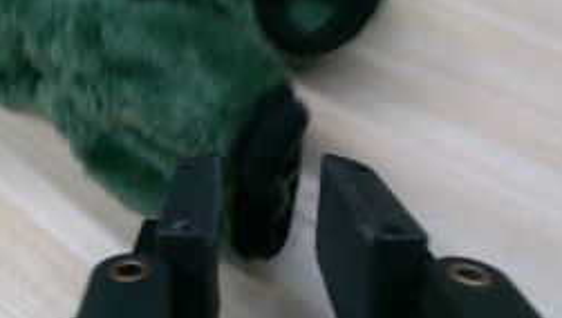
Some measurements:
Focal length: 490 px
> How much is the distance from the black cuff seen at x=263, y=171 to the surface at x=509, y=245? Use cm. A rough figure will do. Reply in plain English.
The direct distance between the black cuff seen at x=263, y=171 and the surface at x=509, y=245 works out to 8 centimetres.
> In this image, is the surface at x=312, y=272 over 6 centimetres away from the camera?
yep
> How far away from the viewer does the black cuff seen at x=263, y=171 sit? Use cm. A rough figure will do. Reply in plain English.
Looking through the camera, the black cuff seen at x=263, y=171 is about 10 centimetres away.
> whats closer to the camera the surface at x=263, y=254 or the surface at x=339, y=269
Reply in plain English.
Between the surface at x=263, y=254 and the surface at x=339, y=269, the one that comes first in depth is the surface at x=339, y=269.
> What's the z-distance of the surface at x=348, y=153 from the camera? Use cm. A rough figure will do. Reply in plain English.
The surface at x=348, y=153 lies at roughly 16 centimetres from the camera.
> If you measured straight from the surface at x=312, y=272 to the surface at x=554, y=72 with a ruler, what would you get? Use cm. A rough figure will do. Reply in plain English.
The estimated distance from the surface at x=554, y=72 to the surface at x=312, y=272 is 11 centimetres.
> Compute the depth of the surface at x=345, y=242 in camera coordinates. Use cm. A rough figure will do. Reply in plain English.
Measured from the camera, the surface at x=345, y=242 is 8 centimetres away.
